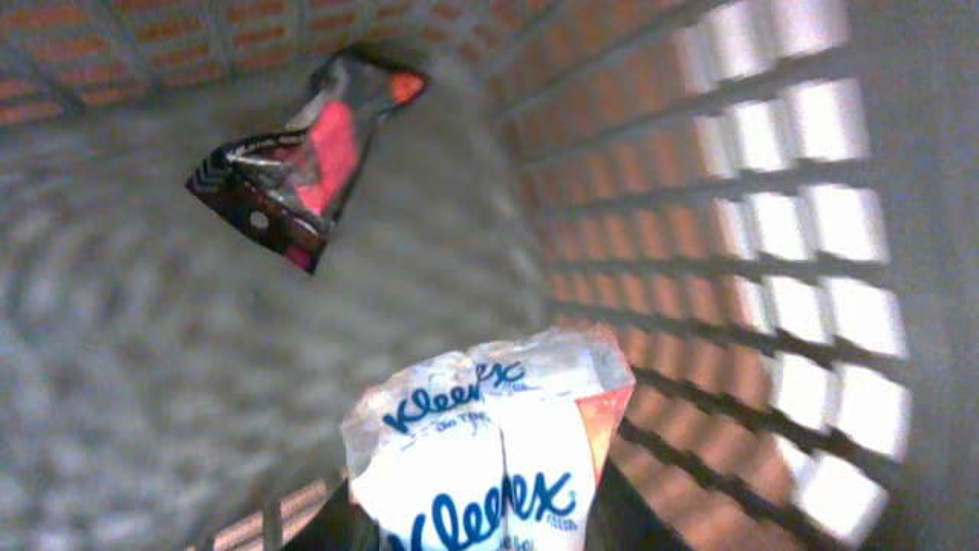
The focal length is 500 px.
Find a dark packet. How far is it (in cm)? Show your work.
Pixel: (273, 181)
Endpoints: (245, 234), (360, 46)
Size in pixels = √((360 - 245)² + (234 - 46)²) = 220 px
Real size ≈ 12.2 cm
Depth = focal length × real size / size in pixels = 500 × 12.2 / 220 = 27.7 cm
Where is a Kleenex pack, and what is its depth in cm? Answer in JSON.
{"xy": [478, 436], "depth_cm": 6.4}
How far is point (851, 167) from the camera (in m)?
0.157
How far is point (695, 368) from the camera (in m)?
0.242
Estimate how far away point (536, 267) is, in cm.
34.5
